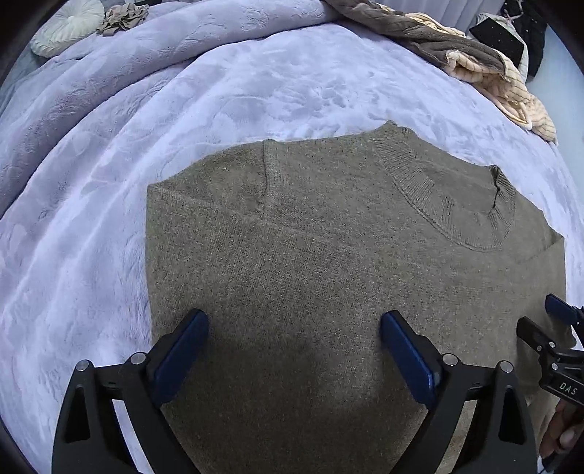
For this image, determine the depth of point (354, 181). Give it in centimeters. 12.8 centimeters
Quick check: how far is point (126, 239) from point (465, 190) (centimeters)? 25.0 centimeters
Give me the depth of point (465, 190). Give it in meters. 0.144 meters
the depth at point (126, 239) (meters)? 0.107 meters
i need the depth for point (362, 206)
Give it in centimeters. 12.2 centimeters
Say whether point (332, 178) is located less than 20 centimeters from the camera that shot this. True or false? True
